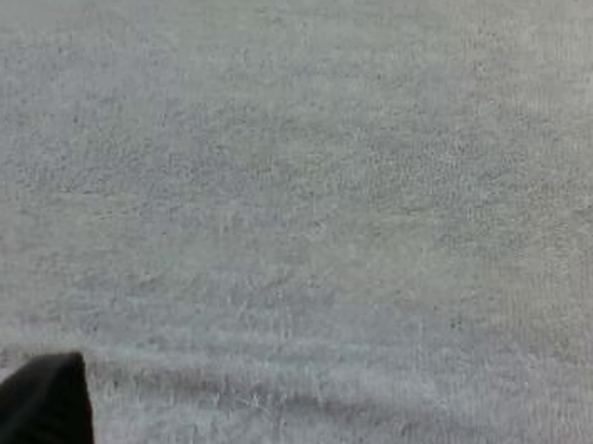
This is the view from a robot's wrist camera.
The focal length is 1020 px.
How far into the scene is the spot at column 273, row 389, counting from the camera?

0.377 m

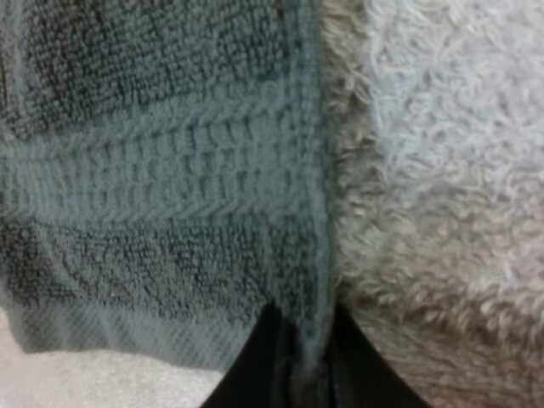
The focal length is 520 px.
How far into the scene is the spot at column 318, row 82, counting from the camera?

0.098 m

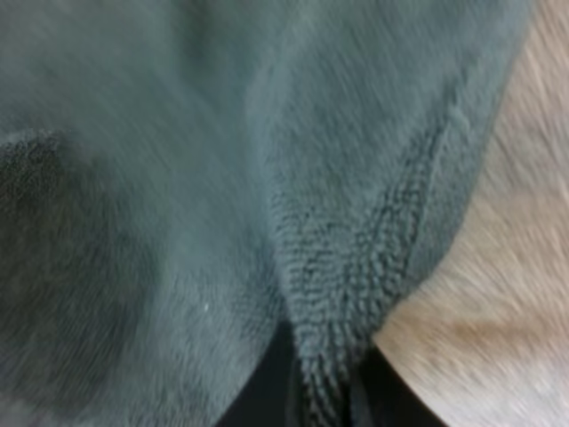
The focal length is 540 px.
How far into the scene is the spot at column 467, row 309, counting from the camera?

0.192 m

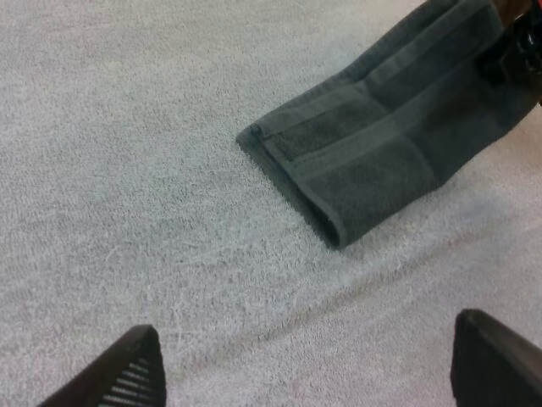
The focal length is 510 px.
How far into the scene is the spot at column 269, row 173, counting from the camera?

0.443 m

